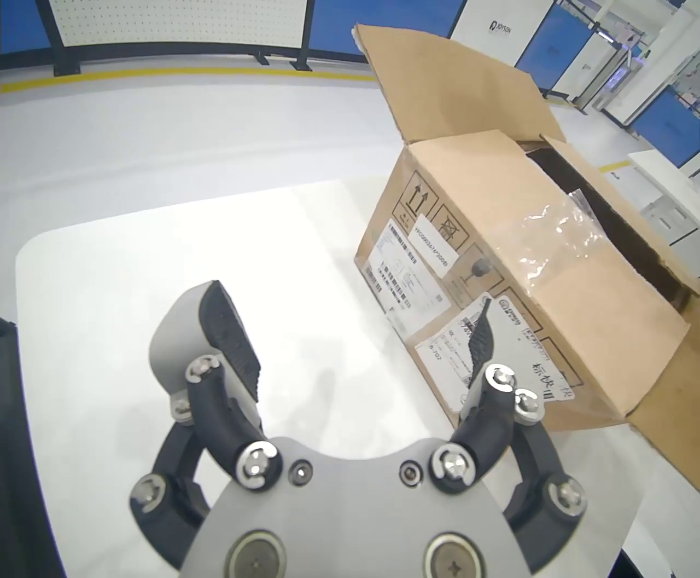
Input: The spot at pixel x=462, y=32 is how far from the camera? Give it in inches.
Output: 94.4 inches.
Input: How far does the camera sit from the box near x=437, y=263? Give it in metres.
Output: 0.214 metres.
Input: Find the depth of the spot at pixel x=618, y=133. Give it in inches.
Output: 155.0 inches.
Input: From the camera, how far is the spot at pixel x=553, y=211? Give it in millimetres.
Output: 213 millimetres.
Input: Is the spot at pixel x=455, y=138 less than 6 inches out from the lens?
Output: No.
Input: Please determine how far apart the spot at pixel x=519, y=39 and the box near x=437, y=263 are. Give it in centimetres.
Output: 421.9 centimetres.
